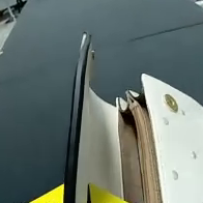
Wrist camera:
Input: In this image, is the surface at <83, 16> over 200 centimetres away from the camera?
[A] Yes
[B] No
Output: B
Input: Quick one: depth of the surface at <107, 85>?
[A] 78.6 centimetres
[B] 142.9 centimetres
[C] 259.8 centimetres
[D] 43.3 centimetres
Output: D
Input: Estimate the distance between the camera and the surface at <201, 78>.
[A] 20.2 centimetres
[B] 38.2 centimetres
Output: B
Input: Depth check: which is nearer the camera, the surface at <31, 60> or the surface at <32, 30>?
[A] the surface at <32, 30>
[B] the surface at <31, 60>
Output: B
